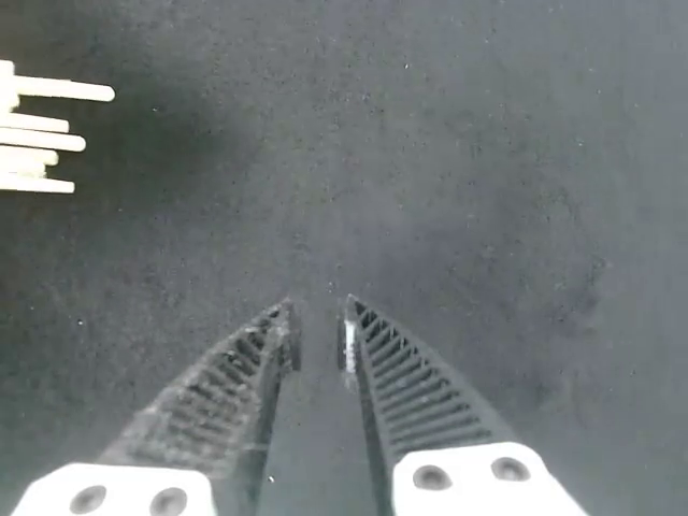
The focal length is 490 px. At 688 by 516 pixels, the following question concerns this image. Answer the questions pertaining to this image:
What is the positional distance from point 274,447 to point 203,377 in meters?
0.107

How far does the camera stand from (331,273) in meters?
0.207

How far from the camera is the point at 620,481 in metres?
0.231

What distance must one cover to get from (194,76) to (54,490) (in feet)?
0.557

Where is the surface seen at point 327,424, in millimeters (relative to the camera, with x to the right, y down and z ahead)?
(-4, 70, 200)

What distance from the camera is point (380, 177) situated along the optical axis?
0.218m

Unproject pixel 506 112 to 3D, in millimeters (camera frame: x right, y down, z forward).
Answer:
(83, -68, 240)

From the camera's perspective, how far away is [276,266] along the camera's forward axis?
20.2 centimetres

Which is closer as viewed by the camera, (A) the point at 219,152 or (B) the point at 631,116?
(A) the point at 219,152

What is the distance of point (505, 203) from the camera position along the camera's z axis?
23.3cm

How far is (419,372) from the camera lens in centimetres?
10.1

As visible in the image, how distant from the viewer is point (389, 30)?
22.9cm

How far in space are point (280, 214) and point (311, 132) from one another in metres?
0.039

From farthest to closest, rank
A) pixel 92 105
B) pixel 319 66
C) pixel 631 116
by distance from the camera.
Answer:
pixel 631 116, pixel 319 66, pixel 92 105

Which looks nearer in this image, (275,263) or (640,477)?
(275,263)

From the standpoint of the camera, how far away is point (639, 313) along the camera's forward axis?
24.5cm

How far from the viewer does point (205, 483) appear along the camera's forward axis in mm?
74

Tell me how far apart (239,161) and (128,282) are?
6.5 centimetres

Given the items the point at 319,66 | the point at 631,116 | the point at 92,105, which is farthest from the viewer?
the point at 631,116

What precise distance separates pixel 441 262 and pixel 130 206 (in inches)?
5.24

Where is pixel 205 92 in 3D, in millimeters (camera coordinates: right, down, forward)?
(-55, -66, 203)

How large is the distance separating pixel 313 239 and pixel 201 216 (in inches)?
1.83

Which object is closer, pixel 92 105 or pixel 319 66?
pixel 92 105
